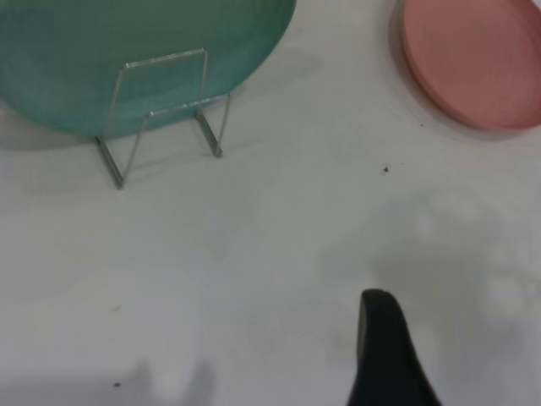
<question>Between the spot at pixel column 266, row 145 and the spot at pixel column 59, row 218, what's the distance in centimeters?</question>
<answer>18.0</answer>
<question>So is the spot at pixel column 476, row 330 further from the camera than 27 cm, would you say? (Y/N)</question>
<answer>Y</answer>
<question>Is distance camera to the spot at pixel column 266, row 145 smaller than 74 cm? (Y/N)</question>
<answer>Y</answer>
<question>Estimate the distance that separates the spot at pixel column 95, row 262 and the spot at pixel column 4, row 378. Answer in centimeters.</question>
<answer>9.4</answer>
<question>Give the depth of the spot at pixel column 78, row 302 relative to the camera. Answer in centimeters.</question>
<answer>36.9</answer>
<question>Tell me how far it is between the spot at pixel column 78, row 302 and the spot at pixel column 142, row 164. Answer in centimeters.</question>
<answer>11.7</answer>
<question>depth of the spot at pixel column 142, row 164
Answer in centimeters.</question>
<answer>41.7</answer>
